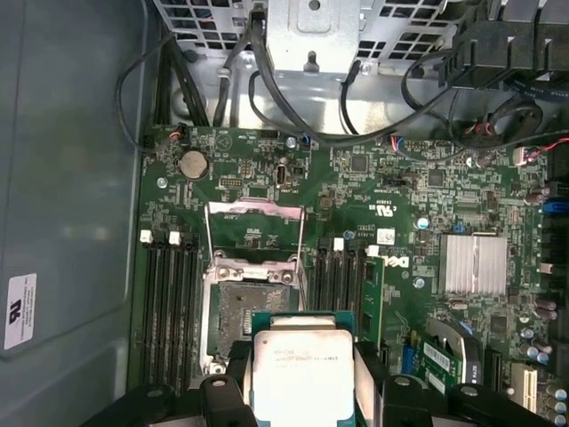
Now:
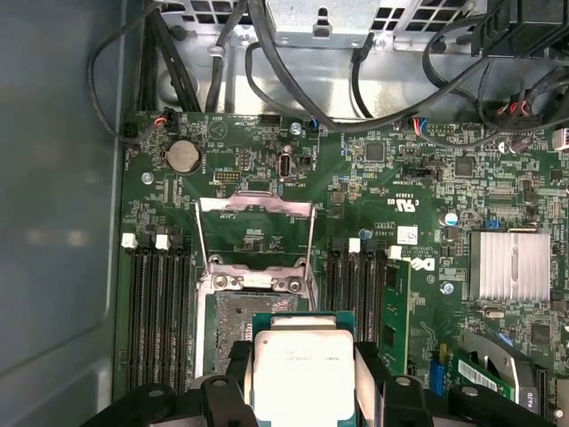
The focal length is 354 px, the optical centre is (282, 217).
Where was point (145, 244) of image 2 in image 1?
[160, 239]
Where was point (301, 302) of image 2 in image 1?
[293, 292]
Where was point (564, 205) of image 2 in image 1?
[521, 213]
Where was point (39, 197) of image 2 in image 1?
[79, 199]
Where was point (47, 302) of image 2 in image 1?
[82, 285]
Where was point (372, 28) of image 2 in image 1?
[358, 55]
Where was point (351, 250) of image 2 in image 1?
[336, 248]
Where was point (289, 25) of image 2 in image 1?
[284, 65]
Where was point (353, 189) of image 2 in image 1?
[339, 195]
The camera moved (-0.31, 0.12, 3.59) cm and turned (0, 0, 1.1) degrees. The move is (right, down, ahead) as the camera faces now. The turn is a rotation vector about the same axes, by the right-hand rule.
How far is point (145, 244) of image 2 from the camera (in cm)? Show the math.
Same point in image 1: (160, 239)
Lens distortion: small
With the camera's turn undone = (160, 239) rotated by (0, 0, -1.1) degrees = (160, 241)
Parallax in x = 160 - 145 = 15 px
Pixels from centre = 160 - 282 = -122 px
Depth = (focal length × move right - pixels from centre × move ahead) / parallax = (354 × (-0.31) - (-122) × 3.59) / 15 = (-109.74 - (-437.98)) / 15 = 328.24 / 15 = 21.9 cm
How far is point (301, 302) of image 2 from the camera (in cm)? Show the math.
Same point in image 1: (293, 292)
Lens distortion: small
With the camera's turn undone = (293, 292) rotated by (0, 0, -1.1) degrees = (294, 292)
Parallax in y = 292 - 302 = -10 px
Pixels from centre = 292 - 217 = 75 px
Depth = (focal length × move down - pixels from centre × move ahead) / parallax = (354 × 0.12 - 75 × 3.59) / (-10) = (42.48 - 269.25) / (-10) = -226.77 / (-10) = 22.7 cm
